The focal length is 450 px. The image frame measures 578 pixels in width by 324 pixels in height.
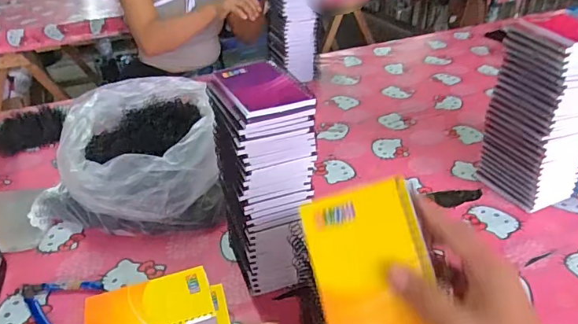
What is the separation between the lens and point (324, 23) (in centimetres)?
285.9

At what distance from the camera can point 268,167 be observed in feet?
1.690

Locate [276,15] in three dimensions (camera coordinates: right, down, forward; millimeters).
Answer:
(-35, -403, 1237)

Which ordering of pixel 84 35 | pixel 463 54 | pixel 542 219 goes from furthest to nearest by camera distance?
pixel 84 35
pixel 463 54
pixel 542 219

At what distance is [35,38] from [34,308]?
6.018ft

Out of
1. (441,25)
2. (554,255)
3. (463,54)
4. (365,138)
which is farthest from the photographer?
(441,25)

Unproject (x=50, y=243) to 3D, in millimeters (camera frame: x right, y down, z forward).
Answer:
(-393, 134, 737)

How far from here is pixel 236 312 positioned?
0.608 meters

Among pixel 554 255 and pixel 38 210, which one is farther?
pixel 38 210

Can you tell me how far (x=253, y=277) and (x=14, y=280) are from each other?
1.206 ft

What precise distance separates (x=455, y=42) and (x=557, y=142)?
36.92 inches

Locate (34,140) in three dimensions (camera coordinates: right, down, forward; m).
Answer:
(-0.588, -0.050, 1.038)

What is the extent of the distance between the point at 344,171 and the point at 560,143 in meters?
0.366

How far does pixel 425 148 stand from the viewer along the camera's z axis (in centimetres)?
94.0

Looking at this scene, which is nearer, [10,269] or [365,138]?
[10,269]

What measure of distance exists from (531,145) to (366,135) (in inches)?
14.37

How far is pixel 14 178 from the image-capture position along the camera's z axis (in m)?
0.928

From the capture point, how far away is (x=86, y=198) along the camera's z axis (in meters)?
0.727

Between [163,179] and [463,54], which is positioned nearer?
[163,179]

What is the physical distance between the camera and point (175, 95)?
3.091 ft

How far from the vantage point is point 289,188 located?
54.7cm

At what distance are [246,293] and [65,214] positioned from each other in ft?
1.209

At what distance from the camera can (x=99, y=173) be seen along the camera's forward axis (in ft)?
2.247
